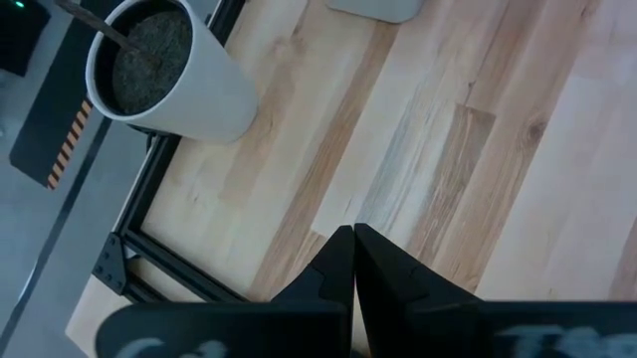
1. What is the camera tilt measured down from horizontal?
Approximately 68°
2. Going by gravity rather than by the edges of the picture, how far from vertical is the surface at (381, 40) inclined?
Approximately 90°
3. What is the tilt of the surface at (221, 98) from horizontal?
Approximately 82°
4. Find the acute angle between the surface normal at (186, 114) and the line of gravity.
Approximately 82°
